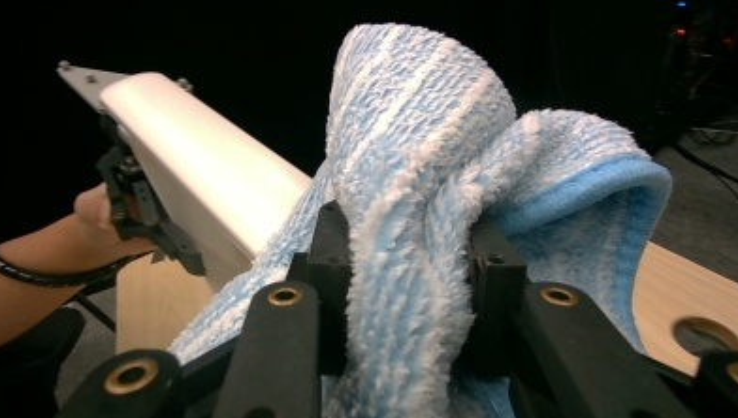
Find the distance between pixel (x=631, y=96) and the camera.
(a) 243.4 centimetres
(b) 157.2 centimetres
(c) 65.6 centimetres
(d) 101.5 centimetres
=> b
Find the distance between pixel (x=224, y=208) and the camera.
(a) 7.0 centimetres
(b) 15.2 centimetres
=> b
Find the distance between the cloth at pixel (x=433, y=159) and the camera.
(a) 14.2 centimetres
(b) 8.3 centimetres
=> b
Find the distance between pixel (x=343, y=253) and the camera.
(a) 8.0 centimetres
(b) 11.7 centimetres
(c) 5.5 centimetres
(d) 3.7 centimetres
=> a
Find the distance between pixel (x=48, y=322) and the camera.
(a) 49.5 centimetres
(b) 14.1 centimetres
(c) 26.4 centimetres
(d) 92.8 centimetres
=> a
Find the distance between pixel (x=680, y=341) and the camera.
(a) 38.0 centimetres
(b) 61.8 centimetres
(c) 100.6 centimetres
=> a
